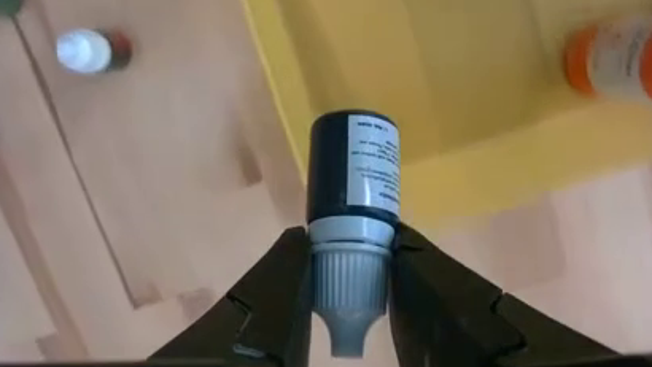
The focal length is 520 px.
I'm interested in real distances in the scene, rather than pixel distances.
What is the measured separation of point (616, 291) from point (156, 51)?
259 millimetres

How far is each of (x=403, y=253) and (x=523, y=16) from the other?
0.183 meters

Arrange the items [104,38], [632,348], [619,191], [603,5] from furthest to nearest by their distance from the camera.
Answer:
[632,348], [619,191], [603,5], [104,38]

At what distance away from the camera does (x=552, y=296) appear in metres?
0.270

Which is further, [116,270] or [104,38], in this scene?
[116,270]

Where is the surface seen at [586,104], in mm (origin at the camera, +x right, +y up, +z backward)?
(123, 38, -247)

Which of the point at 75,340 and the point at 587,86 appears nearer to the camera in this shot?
the point at 587,86

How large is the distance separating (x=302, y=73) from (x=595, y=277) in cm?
18.0

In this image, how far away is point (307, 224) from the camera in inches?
4.05

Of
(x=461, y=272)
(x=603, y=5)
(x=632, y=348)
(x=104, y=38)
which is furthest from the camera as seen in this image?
(x=632, y=348)

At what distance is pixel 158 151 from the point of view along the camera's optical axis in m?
0.248

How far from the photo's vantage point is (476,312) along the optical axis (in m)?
0.072

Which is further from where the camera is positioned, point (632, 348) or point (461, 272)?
point (632, 348)

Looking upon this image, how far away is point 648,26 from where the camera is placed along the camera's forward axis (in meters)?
0.188

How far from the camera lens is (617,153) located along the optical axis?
0.829 ft

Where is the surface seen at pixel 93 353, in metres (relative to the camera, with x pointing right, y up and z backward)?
(-0.124, -0.091, -0.272)

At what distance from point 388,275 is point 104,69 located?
6.60 inches

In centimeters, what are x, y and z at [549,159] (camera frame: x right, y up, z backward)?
(10.8, 1.2, -25.3)

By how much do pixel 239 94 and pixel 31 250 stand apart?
134 mm

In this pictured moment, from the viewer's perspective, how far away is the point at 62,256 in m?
0.259

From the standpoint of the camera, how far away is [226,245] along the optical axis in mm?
260

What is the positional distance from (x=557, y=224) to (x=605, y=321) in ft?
0.200

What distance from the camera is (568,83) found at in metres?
0.244
